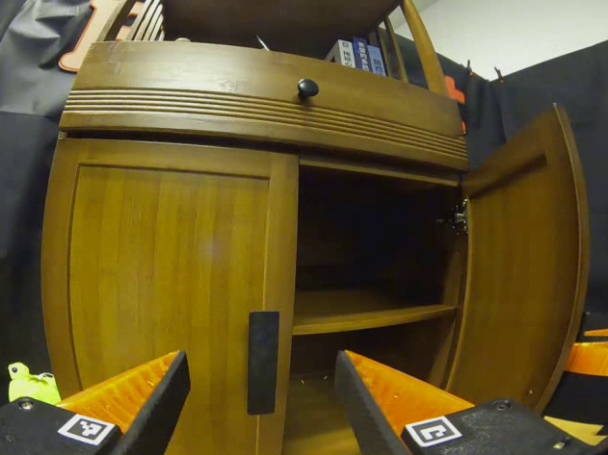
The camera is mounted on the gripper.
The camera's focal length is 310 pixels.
What's the distance from my viewpoint to the surface at (255, 283)? Use a full sentence. Along the camera's viewing axis, the surface at (255, 283) is 31.5 centimetres out.
So which is further, the surface at (228, 46) or the surface at (375, 256)? Use a full sentence. Comparing the surface at (228, 46) with the surface at (375, 256), the object at greater depth is the surface at (375, 256).
How far from the camera would you say the surface at (53, 346) is? Use a full sentence. The depth of the surface at (53, 346) is 22.4 centimetres.
How much distance separates the camera from the surface at (251, 10)? Use a full sentence. Seen from the camera, the surface at (251, 10) lies at a depth of 58.9 centimetres.
Which sits closer to the camera, the surface at (446, 123) or the surface at (111, 151), in this frame? Use a full sentence. Checking the surface at (446, 123) against the surface at (111, 151), the one with less depth is the surface at (111, 151).
Give an estimate of the distance between the surface at (375, 256) and the surface at (251, 10). Use a full sentence. The distance from the surface at (375, 256) to the surface at (251, 10) is 76.3 centimetres.
